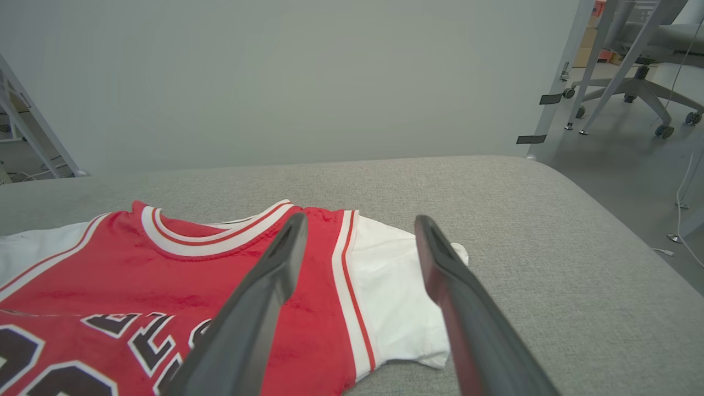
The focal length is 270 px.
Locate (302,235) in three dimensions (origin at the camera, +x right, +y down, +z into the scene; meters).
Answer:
(-0.017, 0.014, 0.097)

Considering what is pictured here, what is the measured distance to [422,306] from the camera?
0.21 m

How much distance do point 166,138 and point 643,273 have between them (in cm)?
84.9

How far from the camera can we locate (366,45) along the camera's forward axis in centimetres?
51.5

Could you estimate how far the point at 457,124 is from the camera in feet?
1.99

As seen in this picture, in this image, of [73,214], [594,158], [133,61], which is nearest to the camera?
[73,214]

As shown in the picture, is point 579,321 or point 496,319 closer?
point 496,319

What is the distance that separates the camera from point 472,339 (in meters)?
0.06

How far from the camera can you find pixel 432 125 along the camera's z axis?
0.61 m

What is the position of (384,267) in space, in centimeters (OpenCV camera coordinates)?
(2.9, 6.3, 23.8)

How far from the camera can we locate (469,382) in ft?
0.20

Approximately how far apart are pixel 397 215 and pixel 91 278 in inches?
11.99

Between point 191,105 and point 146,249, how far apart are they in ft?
1.45

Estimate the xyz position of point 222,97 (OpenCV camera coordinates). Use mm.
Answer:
(-279, -214, 581)

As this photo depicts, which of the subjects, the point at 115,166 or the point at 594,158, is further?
the point at 594,158

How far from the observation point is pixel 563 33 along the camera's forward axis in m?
0.49

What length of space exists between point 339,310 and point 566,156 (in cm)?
153.8

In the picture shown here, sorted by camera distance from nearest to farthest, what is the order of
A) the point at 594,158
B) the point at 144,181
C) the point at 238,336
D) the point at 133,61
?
the point at 238,336
the point at 144,181
the point at 133,61
the point at 594,158

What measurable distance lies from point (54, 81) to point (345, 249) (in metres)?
0.79

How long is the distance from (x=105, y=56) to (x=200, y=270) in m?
0.59

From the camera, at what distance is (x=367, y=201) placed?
32.5 centimetres

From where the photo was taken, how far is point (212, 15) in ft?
1.60

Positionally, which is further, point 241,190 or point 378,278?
point 241,190
